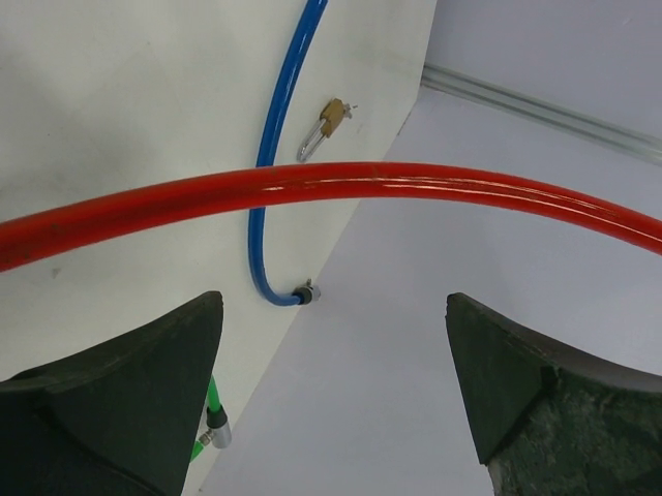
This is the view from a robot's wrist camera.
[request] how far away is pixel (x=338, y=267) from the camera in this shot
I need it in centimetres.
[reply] 67.4 centimetres
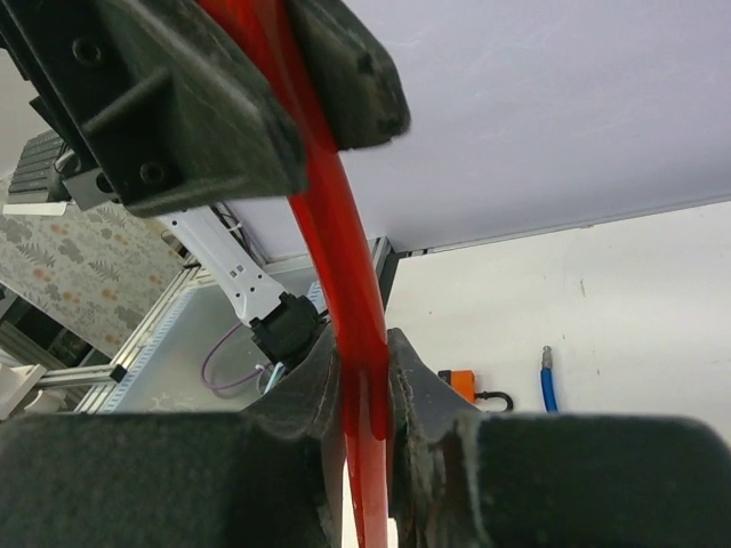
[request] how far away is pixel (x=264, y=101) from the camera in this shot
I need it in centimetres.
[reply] 5.8 centimetres
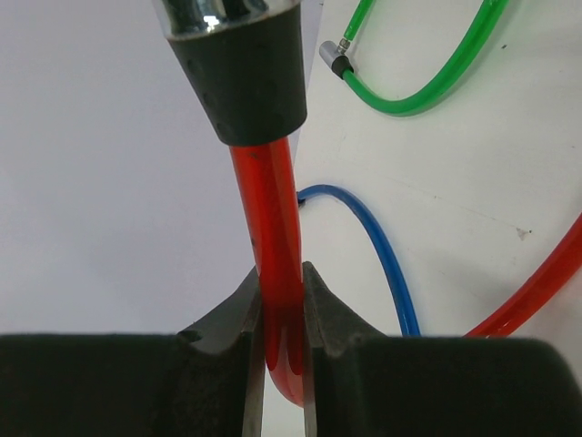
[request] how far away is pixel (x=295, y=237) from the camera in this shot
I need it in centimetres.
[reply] 8.8 centimetres
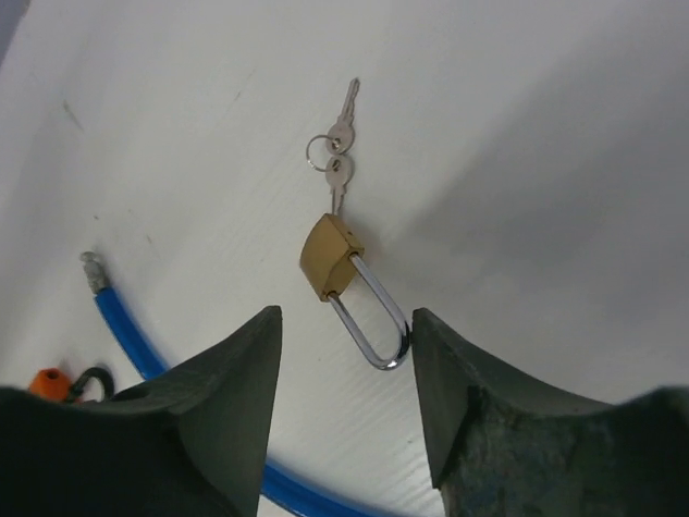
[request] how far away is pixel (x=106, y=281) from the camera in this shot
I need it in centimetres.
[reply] 28.8 centimetres
